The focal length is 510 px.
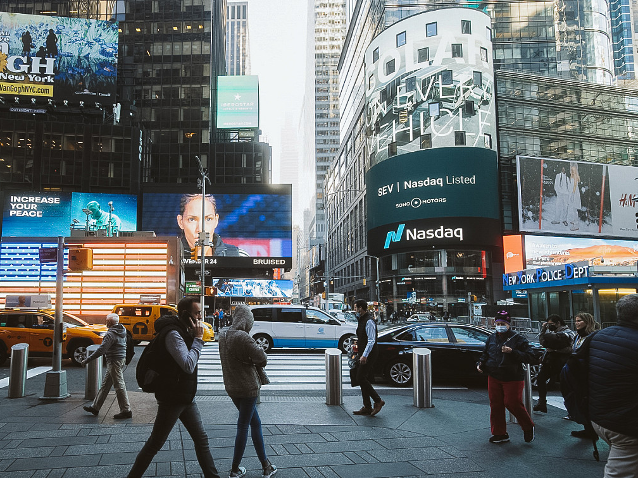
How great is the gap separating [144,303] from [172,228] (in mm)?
42444

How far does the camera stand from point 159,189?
61524 millimetres

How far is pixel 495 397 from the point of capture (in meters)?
6.93

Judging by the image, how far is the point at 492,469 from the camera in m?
5.82

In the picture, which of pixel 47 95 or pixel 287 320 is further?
pixel 47 95

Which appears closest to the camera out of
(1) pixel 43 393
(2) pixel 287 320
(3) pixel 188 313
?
(3) pixel 188 313

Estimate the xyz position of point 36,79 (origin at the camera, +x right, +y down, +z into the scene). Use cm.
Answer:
(-3224, -1817, 5539)

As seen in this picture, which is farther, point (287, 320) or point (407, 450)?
point (287, 320)

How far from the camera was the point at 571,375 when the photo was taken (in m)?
4.75

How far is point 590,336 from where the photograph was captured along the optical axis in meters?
4.36

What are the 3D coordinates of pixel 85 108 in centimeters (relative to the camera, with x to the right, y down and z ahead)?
(-2898, -1619, 6059)

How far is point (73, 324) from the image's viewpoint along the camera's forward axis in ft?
47.9

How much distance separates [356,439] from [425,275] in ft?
208

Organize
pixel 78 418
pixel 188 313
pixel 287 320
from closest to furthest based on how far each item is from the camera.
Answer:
pixel 188 313 < pixel 78 418 < pixel 287 320

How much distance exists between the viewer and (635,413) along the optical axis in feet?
12.4

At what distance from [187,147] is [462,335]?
6820cm

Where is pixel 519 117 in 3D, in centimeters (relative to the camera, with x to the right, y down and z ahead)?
(2884, -1759, 7531)

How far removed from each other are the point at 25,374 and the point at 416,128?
66364mm

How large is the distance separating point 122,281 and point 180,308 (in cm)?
1704

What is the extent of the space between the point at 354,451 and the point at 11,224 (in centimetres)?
5547

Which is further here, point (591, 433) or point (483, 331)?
point (483, 331)

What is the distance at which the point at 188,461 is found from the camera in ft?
18.5

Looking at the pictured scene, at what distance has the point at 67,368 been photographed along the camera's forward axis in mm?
13772
